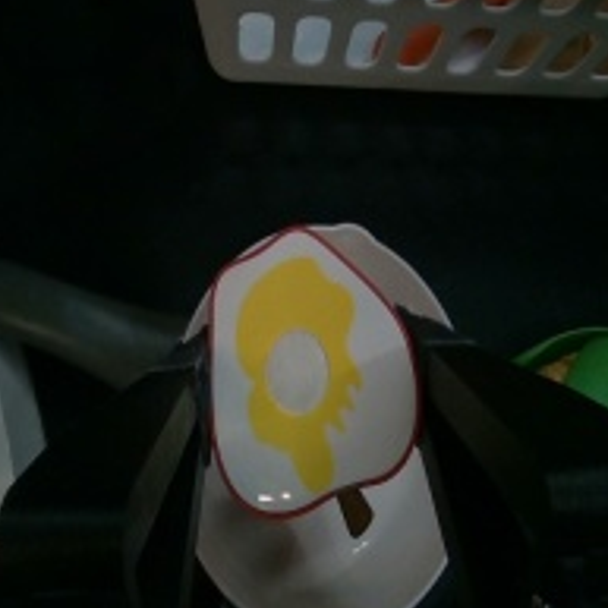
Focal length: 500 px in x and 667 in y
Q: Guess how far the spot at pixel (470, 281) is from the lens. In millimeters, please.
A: Somewhere near 231 millimeters.
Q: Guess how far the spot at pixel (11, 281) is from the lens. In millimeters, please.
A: Somewhere near 181 millimeters.
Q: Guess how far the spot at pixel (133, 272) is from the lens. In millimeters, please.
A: Somewhere near 213 millimeters.
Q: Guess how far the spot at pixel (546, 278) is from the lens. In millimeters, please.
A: Somewhere near 236 millimeters.
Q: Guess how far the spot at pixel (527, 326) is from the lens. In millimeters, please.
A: Somewhere near 229 millimeters.
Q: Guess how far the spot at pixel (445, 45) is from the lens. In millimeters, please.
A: Somewhere near 218 millimeters.
